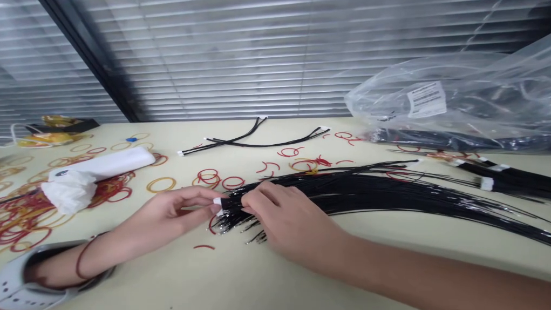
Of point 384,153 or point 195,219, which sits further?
point 384,153

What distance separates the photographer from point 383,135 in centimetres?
37.6

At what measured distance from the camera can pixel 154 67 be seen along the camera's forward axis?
432mm

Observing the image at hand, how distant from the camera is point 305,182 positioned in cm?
26.4

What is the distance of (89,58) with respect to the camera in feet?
1.253

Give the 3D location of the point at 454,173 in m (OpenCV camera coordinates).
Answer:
(0.277, 0.041, 0.302)

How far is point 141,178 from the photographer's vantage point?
267mm

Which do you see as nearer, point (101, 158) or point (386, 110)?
point (101, 158)

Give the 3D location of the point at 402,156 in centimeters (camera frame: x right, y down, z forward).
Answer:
(22.7, 0.6, 34.2)

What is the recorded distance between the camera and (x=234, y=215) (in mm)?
207

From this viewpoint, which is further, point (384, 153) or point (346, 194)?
point (384, 153)

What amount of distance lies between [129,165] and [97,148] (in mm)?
200

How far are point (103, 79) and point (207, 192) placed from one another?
0.547 metres

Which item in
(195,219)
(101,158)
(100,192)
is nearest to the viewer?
(195,219)

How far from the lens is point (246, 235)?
0.186 meters

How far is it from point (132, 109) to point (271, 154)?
0.496 metres

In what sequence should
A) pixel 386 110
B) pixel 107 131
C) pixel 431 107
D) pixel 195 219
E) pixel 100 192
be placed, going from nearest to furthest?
pixel 195 219 < pixel 100 192 < pixel 431 107 < pixel 386 110 < pixel 107 131

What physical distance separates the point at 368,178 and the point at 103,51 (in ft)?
2.246

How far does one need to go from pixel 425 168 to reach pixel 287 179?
0.228 meters

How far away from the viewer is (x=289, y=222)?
14.5 centimetres

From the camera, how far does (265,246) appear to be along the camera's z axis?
0.176 m

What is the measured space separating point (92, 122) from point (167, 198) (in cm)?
60.1

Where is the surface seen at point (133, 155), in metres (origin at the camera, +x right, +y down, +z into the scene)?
(-0.266, 0.002, 0.286)
